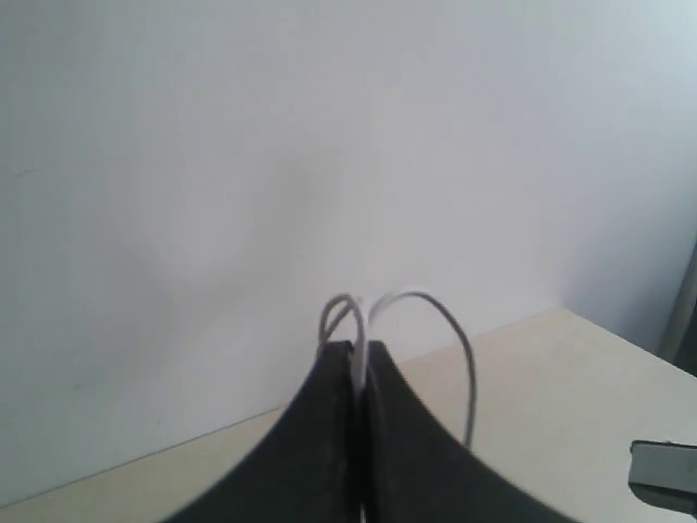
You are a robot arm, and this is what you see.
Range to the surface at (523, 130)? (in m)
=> 0.805 meters.
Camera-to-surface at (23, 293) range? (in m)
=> 0.515 meters.
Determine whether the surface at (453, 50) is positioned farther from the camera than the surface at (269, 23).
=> Yes.
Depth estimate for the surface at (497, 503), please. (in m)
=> 0.061 meters.
